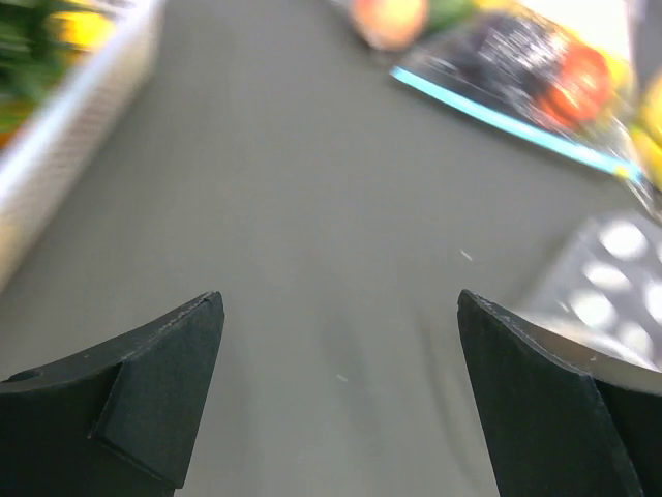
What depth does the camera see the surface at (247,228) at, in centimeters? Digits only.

32.4

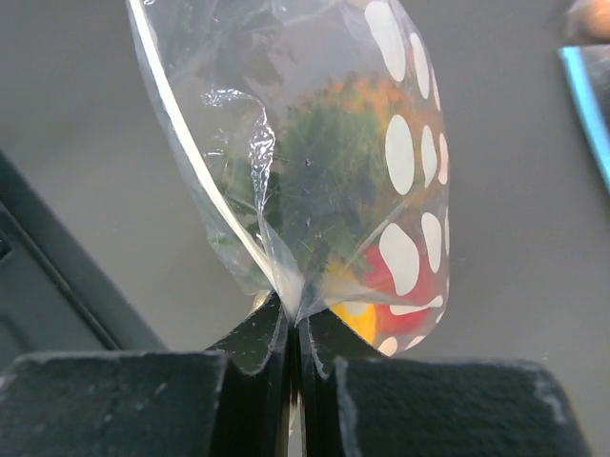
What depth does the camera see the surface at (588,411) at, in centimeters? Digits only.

31.9

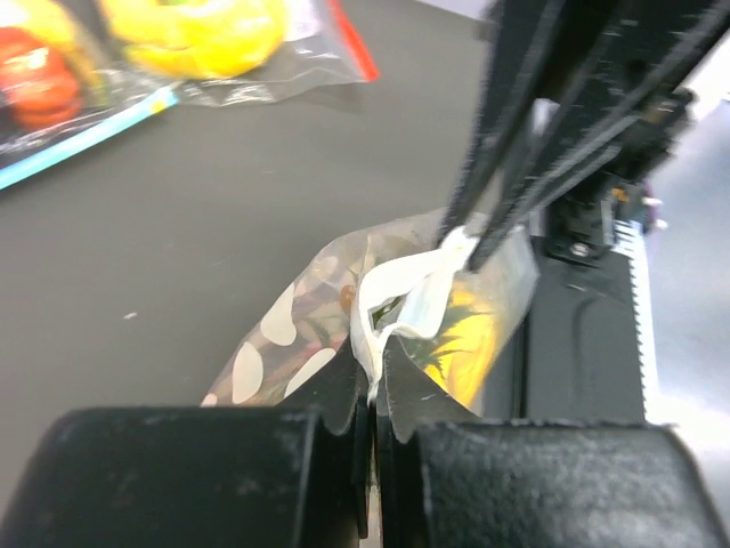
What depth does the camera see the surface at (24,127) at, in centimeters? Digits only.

36.4

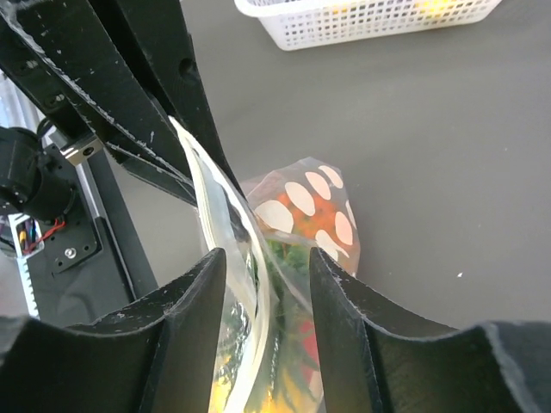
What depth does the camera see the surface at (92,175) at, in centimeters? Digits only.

48.7

